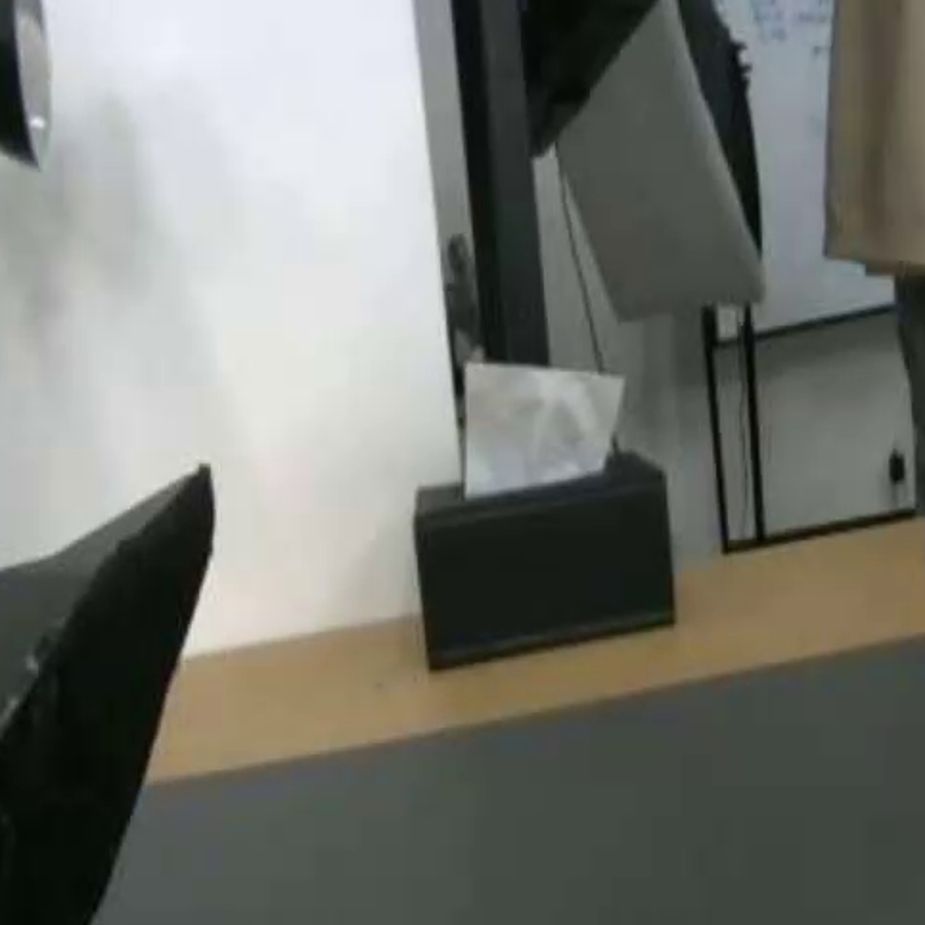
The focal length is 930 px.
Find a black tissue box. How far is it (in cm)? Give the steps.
Location: (544, 565)
Edges: (420, 581), (668, 536)
Size in the image = √((668 − 420)² + (581 − 536)²) = 252 px
Actual size ≈ 19.5 cm
Depth = focal length × actual size / size in the image = 930 × 19.5 / 252 = 72.0 cm
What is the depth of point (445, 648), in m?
0.73
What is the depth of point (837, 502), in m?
3.09
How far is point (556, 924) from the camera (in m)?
0.42
